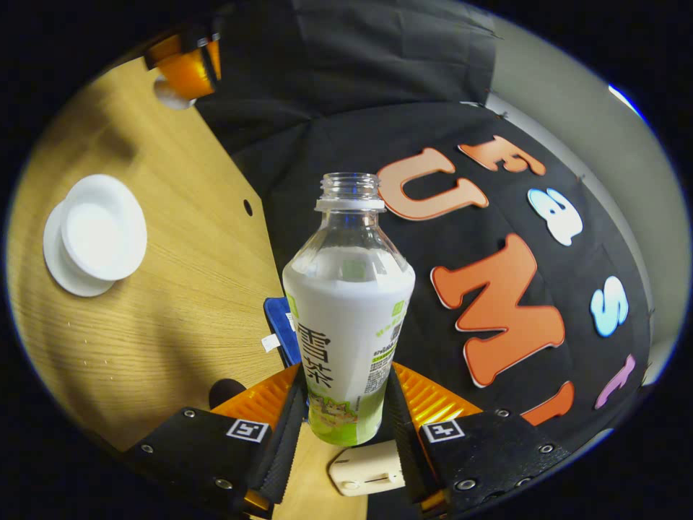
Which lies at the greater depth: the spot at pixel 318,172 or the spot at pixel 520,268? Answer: The spot at pixel 318,172.
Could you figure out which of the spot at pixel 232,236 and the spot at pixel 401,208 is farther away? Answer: The spot at pixel 401,208.
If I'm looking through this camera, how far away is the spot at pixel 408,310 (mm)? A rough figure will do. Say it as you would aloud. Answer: Five hundred four millimetres.
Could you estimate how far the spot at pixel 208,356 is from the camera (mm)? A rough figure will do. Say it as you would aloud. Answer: Two hundred nineteen millimetres.
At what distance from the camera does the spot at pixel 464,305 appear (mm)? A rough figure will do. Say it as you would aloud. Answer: Four hundred seventy-two millimetres.
